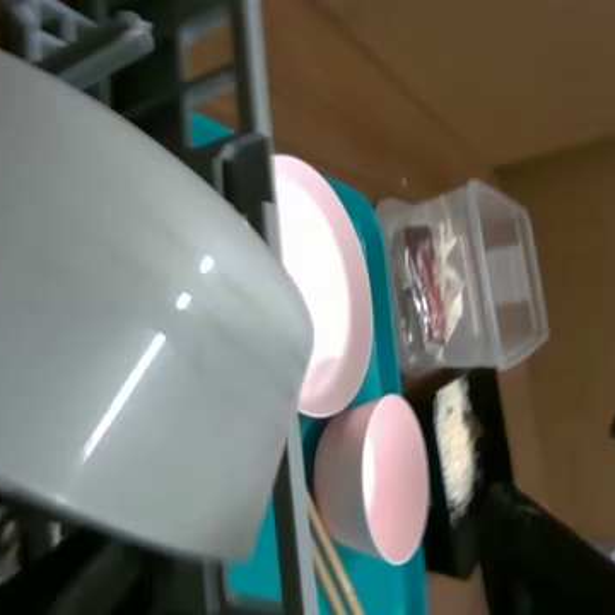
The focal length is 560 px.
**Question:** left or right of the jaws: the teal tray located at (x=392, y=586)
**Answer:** Right

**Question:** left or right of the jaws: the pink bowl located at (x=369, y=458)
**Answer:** Right

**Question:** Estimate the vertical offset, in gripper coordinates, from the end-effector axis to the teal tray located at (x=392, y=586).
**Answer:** Down: 35.3 cm

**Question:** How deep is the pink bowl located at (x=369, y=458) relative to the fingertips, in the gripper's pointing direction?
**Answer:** About 23.1 cm

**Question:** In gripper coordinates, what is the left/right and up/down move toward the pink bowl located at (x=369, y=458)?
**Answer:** Right: 2.7 cm, then down: 19.2 cm

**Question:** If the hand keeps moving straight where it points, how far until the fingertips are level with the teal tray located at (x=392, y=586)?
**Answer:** About 25.2 cm

